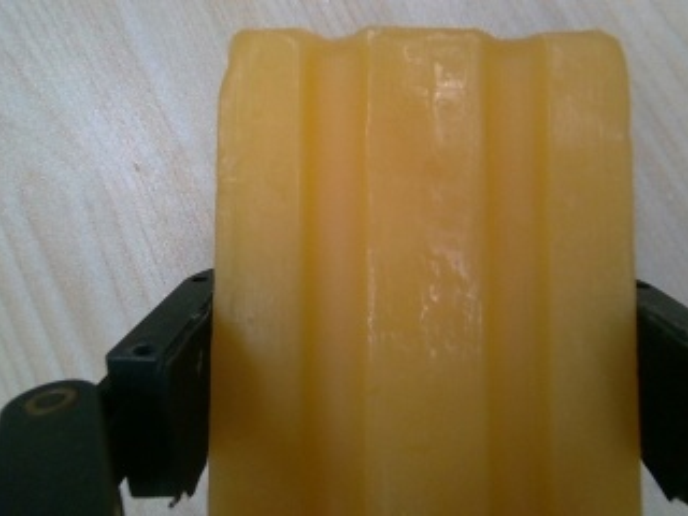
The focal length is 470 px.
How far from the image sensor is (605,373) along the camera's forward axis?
7.2 centimetres

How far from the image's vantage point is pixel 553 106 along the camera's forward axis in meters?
0.074

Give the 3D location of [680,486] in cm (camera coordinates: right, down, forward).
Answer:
(4.9, 3.3, 6.5)

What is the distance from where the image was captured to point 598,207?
0.073 meters

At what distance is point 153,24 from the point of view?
0.115 meters

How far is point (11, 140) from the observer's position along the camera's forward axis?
11.4 centimetres

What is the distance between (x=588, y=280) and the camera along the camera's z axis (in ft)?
0.237

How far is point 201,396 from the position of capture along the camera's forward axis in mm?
74

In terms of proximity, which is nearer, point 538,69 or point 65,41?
point 538,69

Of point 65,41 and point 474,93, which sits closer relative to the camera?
point 474,93

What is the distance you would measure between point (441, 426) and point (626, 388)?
0.030 m

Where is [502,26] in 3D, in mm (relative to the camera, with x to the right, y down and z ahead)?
(38, -55, 110)

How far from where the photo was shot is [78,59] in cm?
11.5

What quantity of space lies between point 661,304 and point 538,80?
4.2 centimetres

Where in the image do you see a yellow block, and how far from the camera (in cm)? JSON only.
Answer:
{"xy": [422, 280], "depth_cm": 7.3}

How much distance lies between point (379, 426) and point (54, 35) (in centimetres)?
11.9

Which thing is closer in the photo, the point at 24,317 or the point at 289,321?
the point at 289,321
